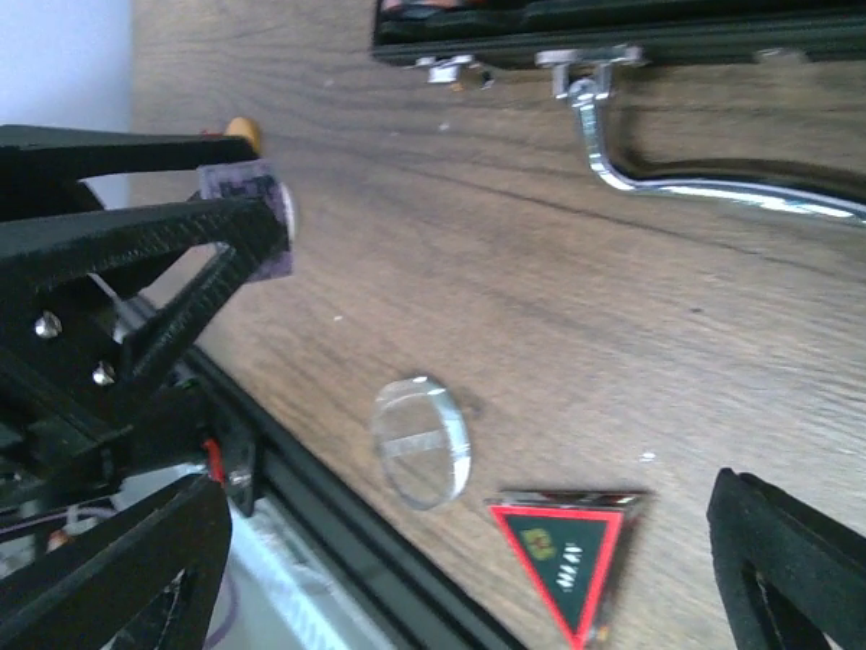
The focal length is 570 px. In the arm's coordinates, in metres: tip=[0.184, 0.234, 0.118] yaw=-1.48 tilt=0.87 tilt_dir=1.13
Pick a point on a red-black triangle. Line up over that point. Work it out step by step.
Red-black triangle: pixel (566, 555)
Where the gripper would land: (721, 407)
Error right in the image ≈ -0.050 m
Error up in the image ≈ -0.061 m
Image right, in the arm's axes = (cos(yaw), sin(yaw)) = (cos(-1.48), sin(-1.48)) = (0.091, -0.996)
Image up, in the arm's axes = (-sin(yaw), cos(yaw)) = (0.996, 0.091)
Move = error right × image right + error up × image up = -0.050 × (0.091, -0.996) + (-0.061) × (0.996, 0.091) = (-0.065, 0.044) m
Target = tip + move = (0.184, 0.234) + (-0.065, 0.044) = (0.119, 0.278) m
Distance to move = √((-0.065)² + 0.044²) = 0.078 m
Lined up before moving (within 0.02 m)? 0.078 ≥ 0.02, so no
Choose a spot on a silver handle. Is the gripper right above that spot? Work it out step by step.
Silver handle: pixel (722, 189)
Where the gripper would land: (721, 407)
Error right in the image ≈ 0.004 m
Error up in the image ≈ 0.063 m
Image right, in the arm's axes = (cos(yaw), sin(yaw)) = (cos(-1.48), sin(-1.48)) = (0.091, -0.996)
Image up, in the arm's axes = (-sin(yaw), cos(yaw)) = (0.996, 0.091)
Move = error right × image right + error up × image up = 0.004 × (0.091, -0.996) + 0.063 × (0.996, 0.091) = (0.063, 0.002) m
Target = tip + move = (0.184, 0.234) + (0.063, 0.002) = (0.247, 0.236) m
Distance to move = √(0.063² + 0.002²) = 0.063 m
Lined up (within 0.02 m)? 0.063 ≥ 0.02, so no
